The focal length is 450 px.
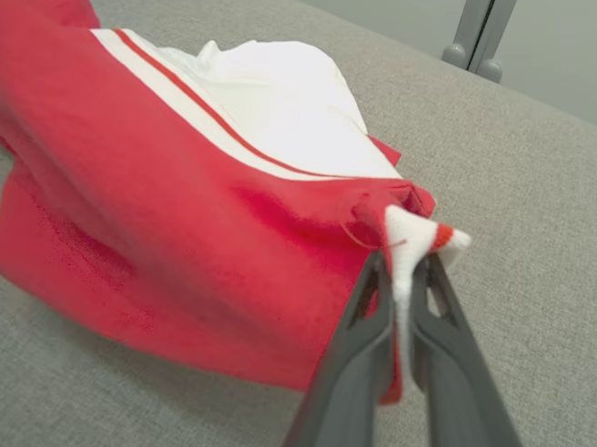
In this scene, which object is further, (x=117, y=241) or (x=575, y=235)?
(x=575, y=235)

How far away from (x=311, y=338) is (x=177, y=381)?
0.10 metres

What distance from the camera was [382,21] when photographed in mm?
767

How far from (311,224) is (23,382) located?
147 mm

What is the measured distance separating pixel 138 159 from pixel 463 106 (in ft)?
0.92

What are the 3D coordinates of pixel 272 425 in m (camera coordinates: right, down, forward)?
(-0.010, 0.083, 0.187)

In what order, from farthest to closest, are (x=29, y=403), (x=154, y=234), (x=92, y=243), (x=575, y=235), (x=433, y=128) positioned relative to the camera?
(x=433, y=128) → (x=575, y=235) → (x=29, y=403) → (x=92, y=243) → (x=154, y=234)

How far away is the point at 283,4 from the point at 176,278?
37.2cm

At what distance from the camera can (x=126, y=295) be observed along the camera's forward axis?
0.17 meters

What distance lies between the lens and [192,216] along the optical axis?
0.14 m

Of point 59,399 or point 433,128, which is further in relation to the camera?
point 433,128

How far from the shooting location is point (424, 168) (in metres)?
0.29

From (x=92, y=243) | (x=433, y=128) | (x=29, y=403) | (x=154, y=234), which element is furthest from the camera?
(x=433, y=128)

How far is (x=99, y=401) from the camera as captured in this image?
194mm

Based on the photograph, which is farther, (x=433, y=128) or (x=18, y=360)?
(x=433, y=128)

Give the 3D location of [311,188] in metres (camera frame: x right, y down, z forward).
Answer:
(0.004, -0.010, 0.136)

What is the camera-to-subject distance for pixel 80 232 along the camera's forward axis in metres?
0.18

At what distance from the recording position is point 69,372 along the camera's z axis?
0.20m

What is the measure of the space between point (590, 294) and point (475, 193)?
92 mm

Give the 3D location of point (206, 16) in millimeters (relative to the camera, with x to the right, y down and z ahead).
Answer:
(-75, -172, 392)

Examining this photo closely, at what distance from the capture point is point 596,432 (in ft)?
0.60

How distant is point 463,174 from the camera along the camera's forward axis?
0.938ft

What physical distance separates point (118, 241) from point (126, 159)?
2.7 cm
